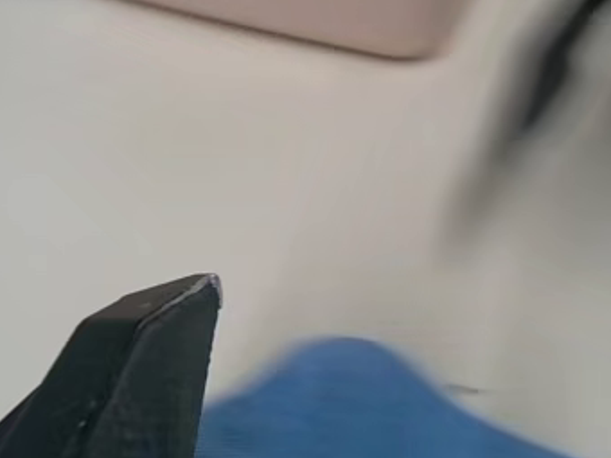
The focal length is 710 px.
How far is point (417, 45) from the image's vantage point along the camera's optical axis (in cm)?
33.8

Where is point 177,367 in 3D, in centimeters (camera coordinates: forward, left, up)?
(8.5, 1.5, -1.6)

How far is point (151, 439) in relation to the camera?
76mm

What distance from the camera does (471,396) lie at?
0.195 meters

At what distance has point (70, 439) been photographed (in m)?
0.064

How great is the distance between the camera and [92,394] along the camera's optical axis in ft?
0.221

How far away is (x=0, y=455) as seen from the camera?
64mm

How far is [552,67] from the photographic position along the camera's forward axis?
222 mm

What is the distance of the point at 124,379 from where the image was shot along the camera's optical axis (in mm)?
70

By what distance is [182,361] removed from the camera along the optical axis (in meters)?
0.087

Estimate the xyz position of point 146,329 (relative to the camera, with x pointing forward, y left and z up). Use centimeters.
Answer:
(7.7, 1.7, -1.1)
